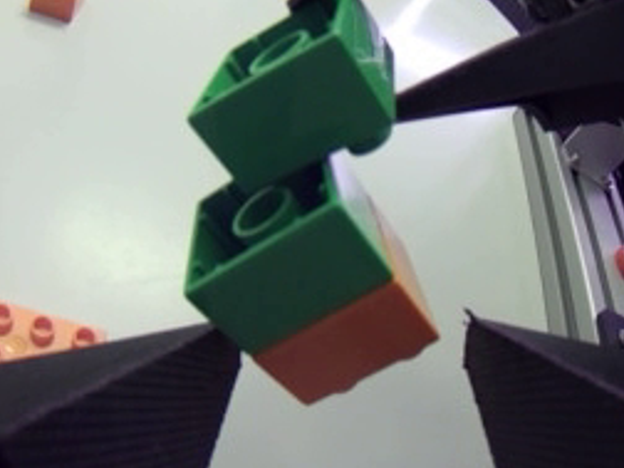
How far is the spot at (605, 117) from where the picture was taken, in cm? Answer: Roughly 13.4 centimeters
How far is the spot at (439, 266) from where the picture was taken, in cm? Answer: Roughly 33.1 centimeters
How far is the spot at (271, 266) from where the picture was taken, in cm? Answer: Roughly 9.1 centimeters
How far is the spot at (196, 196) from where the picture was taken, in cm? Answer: Roughly 28.1 centimeters
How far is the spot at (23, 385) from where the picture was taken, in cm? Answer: Roughly 6.6 centimeters
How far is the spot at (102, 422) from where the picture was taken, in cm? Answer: Roughly 7.0 centimeters
